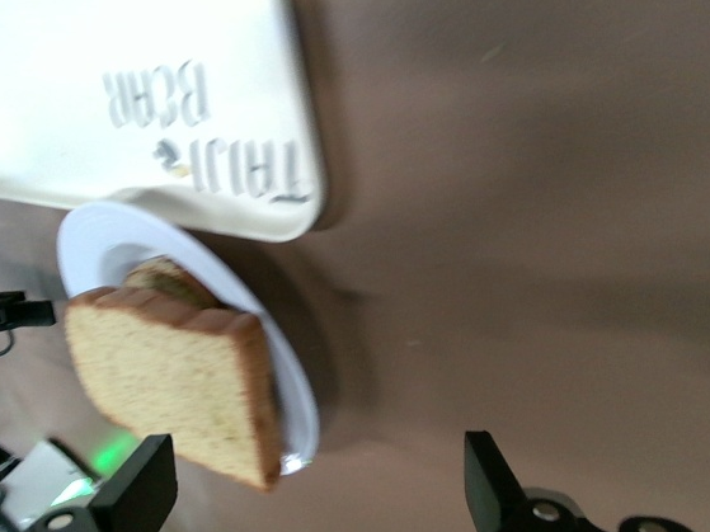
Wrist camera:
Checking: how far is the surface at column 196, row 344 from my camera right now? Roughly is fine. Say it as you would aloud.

Twenty-five centimetres

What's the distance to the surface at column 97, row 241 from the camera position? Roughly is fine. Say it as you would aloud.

Thirty-one centimetres

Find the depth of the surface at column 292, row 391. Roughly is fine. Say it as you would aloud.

Twenty-eight centimetres

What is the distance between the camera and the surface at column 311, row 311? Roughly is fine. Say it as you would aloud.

Twenty-eight centimetres

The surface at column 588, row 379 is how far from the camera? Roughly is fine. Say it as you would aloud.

Twenty-one centimetres

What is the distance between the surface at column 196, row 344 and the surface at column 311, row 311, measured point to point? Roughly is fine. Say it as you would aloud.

Seven centimetres

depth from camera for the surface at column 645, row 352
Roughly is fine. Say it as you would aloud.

Nineteen centimetres

